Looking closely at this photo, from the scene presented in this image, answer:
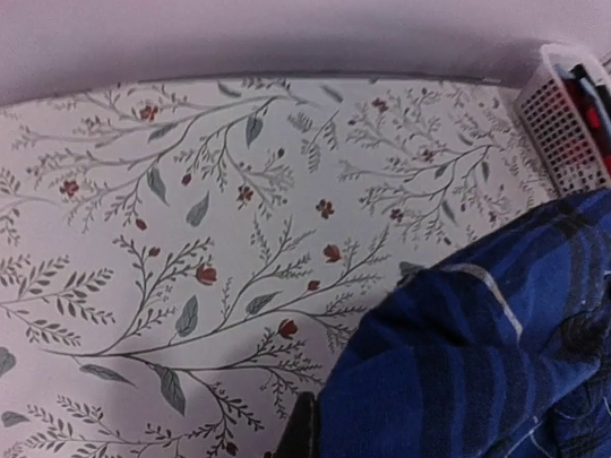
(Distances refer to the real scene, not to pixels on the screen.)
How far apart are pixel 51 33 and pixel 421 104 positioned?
384 millimetres

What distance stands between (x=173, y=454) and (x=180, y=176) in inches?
8.29

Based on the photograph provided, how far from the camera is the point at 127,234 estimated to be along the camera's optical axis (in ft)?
0.877

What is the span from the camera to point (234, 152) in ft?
1.045

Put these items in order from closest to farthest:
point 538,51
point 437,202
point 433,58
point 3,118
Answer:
point 3,118, point 437,202, point 433,58, point 538,51

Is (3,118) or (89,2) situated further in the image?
(3,118)

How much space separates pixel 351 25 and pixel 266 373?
1.038 ft

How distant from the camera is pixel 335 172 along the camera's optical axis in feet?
1.144

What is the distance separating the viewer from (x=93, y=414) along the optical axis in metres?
0.221

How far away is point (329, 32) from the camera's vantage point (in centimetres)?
33.4

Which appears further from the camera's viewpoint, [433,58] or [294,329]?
[433,58]

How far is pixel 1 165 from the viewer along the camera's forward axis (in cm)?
24.1

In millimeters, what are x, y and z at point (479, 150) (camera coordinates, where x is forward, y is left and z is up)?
(435, -214, 95)

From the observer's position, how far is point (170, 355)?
254 mm

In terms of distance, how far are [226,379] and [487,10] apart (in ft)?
1.458

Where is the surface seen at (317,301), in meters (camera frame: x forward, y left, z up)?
(0.305, -0.009, -0.058)

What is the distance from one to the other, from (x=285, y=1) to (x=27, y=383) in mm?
353

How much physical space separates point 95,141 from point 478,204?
15.36 inches

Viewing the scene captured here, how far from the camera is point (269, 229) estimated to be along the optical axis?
31.0cm

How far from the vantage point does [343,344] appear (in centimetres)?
30.2

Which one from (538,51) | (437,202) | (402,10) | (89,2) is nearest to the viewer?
(89,2)

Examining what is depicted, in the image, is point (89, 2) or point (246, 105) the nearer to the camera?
point (89, 2)

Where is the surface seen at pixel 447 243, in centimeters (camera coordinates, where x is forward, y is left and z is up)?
(37.2, -14.3, -1.6)
